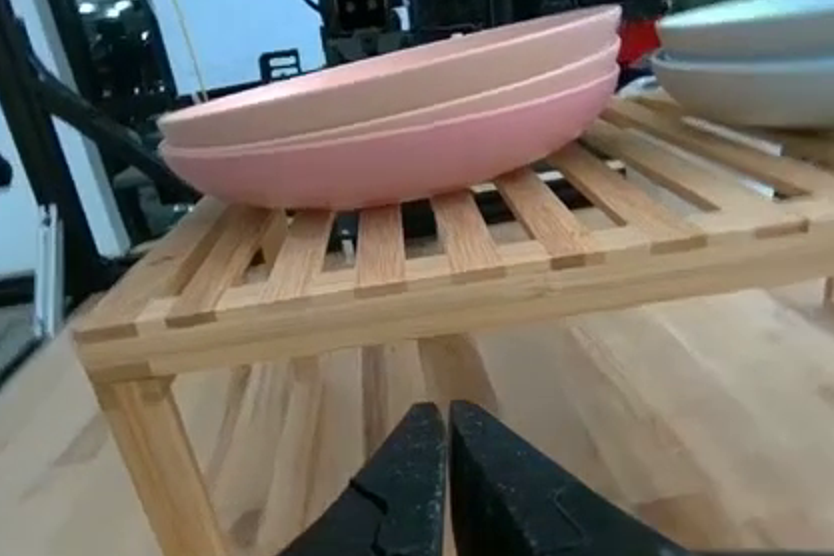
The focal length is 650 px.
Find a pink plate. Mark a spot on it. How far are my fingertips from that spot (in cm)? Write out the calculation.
Where the fingertips would meet: pixel (440, 430), depth ≈ 10.9 cm
Pink plate: pixel (403, 165), depth ≈ 20.5 cm
Ahead = object depth − fingertip depth = 20.5 − 10.9 = 9.6 cm
Right of the fingertips ≈ -0.2 cm
Down from the fingertips ≈ -6.7 cm
Total distance = √(ahead² + right² + down²) = √(9.6² + (-0.2)² + (-6.7)²) = 11.7 cm
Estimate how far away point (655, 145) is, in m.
0.266
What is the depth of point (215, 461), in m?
0.414
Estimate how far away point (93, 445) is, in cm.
45.6
